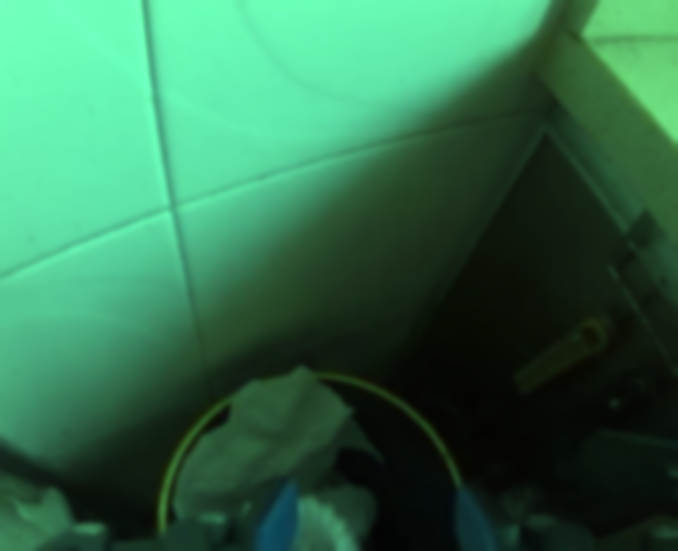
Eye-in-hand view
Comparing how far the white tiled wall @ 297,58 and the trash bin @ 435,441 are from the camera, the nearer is the white tiled wall.
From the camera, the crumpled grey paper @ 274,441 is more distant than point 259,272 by 3.1 inches.
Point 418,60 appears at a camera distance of 10.1 inches.
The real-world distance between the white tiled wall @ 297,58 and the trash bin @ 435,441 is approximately 12.1 inches.
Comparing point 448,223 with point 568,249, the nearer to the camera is point 568,249.
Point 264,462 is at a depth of 17.4 inches.
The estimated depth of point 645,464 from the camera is 5.0 inches.
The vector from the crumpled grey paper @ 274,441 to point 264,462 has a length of 0.9 inches.
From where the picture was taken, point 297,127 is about 10.3 inches away.
